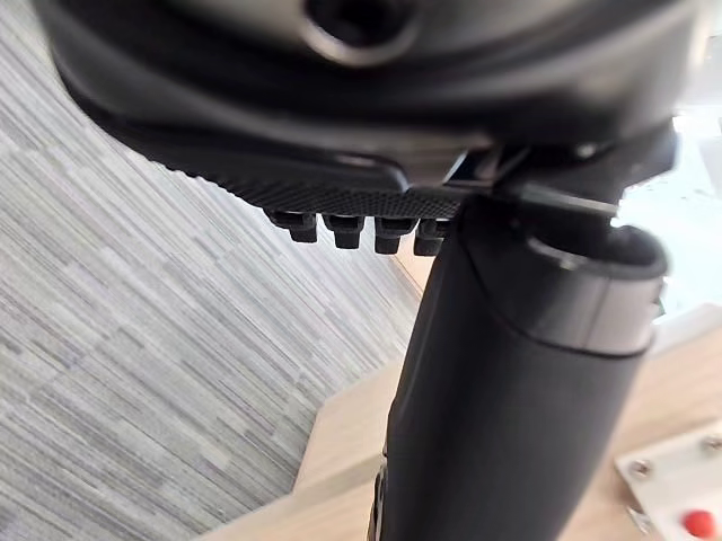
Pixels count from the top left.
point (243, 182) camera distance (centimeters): 6.4
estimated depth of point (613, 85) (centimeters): 3.8
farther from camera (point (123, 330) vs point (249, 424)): point (249, 424)
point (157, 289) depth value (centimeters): 93.4
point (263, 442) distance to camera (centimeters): 94.0
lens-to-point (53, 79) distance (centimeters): 101.0
